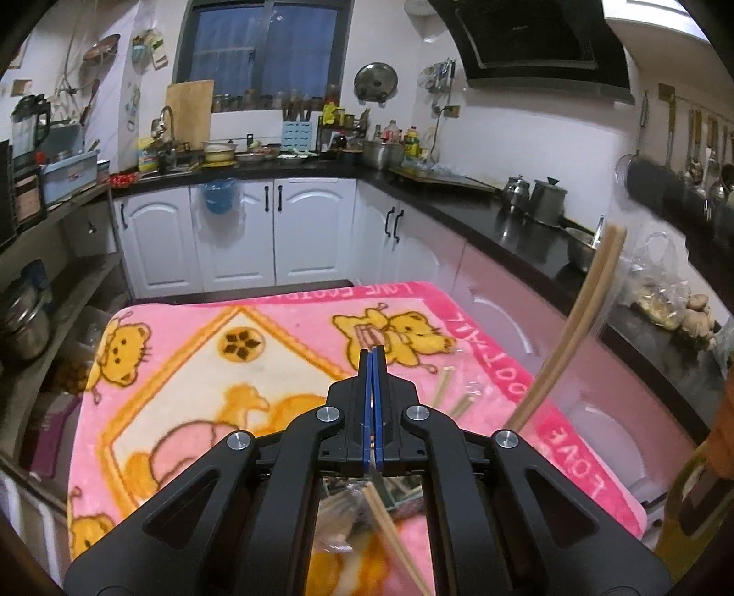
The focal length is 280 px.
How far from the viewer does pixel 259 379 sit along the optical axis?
40.4cm

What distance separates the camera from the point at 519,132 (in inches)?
38.91

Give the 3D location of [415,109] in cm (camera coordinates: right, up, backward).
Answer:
(33.5, 126.3, -165.2)

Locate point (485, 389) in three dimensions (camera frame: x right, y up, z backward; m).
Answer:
(0.203, -0.168, -0.435)

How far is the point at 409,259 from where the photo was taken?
38.78 inches

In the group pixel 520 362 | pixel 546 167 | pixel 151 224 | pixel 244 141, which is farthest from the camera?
pixel 244 141

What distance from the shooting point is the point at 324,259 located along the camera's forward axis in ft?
4.945

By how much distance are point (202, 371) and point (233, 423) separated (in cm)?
11.9

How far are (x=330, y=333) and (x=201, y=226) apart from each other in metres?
1.043

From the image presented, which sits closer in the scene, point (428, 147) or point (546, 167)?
point (546, 167)

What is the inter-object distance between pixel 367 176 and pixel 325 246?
1.454 ft

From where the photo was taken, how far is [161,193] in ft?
3.264

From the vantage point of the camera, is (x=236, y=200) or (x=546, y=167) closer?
(x=546, y=167)

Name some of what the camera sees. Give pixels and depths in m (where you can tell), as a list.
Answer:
- wooden chopstick (395, 537)
- pink cartoon blanket (193, 367): 0.394 m

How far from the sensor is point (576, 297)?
392 millimetres

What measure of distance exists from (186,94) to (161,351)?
165.2 centimetres

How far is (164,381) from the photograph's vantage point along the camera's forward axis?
35.5 centimetres

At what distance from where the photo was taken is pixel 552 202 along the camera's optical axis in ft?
2.657
